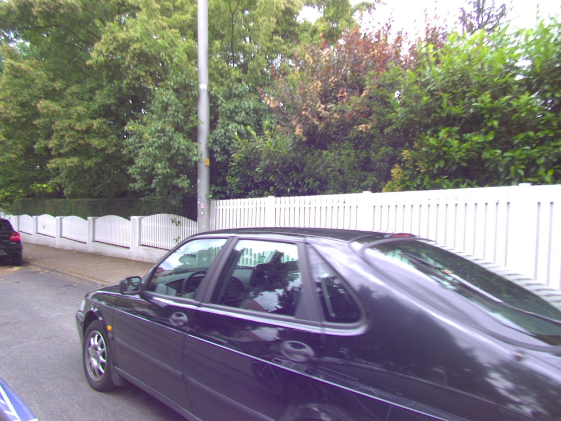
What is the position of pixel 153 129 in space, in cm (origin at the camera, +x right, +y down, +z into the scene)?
(-269, -166, 780)

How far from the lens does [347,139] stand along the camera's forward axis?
236 inches

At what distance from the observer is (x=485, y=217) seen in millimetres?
4581

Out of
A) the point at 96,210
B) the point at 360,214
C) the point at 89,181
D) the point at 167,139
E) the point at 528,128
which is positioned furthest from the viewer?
the point at 89,181

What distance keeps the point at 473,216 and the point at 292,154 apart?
3340 mm

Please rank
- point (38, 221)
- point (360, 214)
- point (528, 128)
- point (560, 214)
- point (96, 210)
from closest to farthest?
point (560, 214) → point (528, 128) → point (360, 214) → point (96, 210) → point (38, 221)

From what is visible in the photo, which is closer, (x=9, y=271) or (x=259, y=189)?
(x=259, y=189)

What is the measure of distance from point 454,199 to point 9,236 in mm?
12383

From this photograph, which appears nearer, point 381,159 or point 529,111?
point 529,111

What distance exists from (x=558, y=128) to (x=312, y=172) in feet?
12.2

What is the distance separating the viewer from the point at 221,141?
26.4ft

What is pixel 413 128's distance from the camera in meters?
5.37

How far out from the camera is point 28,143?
37.7 ft

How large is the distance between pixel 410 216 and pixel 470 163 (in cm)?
106

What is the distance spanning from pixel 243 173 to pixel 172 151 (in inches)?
61.1

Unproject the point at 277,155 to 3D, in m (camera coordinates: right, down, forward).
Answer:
(-0.04, -1.04, 7.10)

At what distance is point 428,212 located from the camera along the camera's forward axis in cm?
507

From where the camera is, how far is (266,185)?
789 centimetres

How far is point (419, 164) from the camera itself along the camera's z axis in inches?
219

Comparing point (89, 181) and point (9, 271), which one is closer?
point (9, 271)

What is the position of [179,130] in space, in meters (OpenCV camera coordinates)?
(-2.17, -1.66, 7.89)

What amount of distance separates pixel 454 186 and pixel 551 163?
1143 mm

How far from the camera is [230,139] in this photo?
7.93 metres
